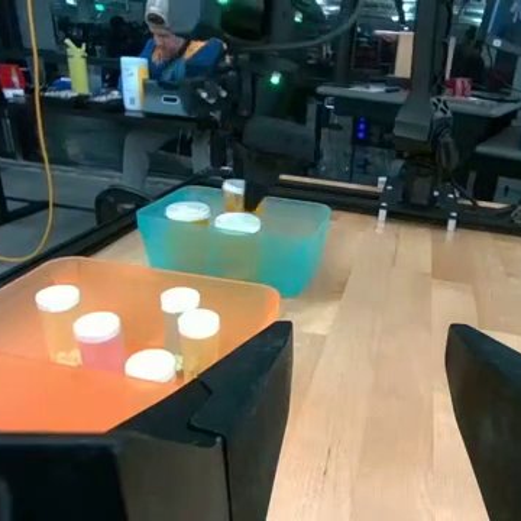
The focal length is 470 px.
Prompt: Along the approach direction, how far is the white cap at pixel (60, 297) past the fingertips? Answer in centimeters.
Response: 19.7cm from the fingertips.

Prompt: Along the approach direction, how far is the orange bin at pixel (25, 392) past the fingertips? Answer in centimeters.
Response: 12.7cm from the fingertips.

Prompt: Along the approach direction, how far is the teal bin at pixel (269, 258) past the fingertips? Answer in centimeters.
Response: 34.0cm from the fingertips.

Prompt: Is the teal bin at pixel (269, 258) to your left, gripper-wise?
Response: Yep

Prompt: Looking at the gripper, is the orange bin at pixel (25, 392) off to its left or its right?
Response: That's left.

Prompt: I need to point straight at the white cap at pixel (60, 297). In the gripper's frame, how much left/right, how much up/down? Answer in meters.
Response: The in-plane displacement from the gripper axis to the white cap at pixel (60, 297) amounts to 0.197m to the left and 0.075m down.

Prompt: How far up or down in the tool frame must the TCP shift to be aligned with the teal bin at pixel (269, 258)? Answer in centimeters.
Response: The gripper's vertical error to the teal bin at pixel (269, 258), expressed in its own frame, is 9.6cm down.

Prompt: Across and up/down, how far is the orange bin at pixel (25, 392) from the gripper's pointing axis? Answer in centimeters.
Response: Move the gripper 18.4cm to the left and 10.3cm down.

